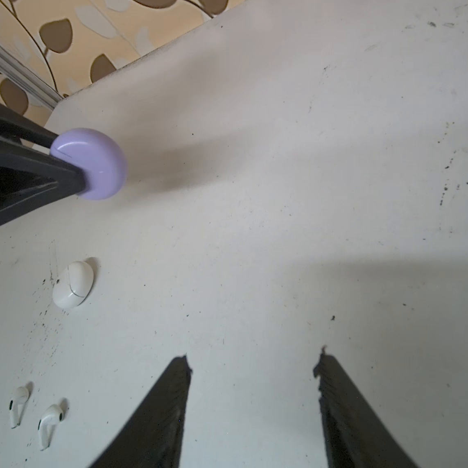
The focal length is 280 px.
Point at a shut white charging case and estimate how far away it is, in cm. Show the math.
Location: (73, 284)
Endpoints: (59, 276), (87, 295)
Size in pixels = √((87 - 59)² + (295 - 276)²) = 34 px
Real size ≈ 3.9 cm
Depth = focal length × real size / size in pixels = 280 × 3.9 / 34 = 32.1 cm
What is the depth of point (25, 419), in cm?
27.3
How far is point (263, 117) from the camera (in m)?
0.304
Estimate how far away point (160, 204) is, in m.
0.321
